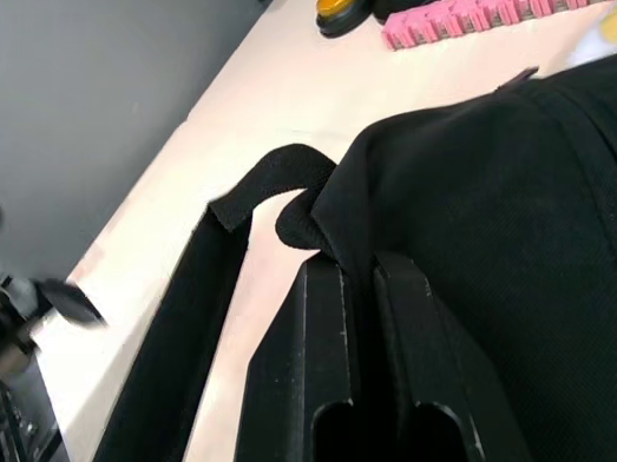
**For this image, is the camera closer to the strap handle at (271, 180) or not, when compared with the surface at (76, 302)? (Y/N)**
Y.

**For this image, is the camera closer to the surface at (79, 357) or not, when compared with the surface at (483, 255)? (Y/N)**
N.

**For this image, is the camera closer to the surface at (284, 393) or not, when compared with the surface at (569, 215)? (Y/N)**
Y.

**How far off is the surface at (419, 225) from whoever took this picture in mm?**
111 mm.

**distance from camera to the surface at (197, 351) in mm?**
94 mm.

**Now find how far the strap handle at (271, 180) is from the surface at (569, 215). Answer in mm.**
69 mm.

